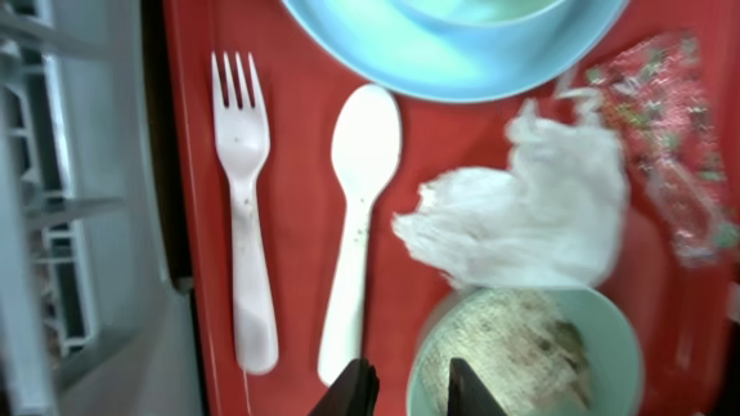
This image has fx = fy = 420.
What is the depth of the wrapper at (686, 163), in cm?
24.0
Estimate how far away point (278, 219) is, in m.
0.214
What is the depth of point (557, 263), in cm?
18.5
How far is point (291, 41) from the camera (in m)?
0.200
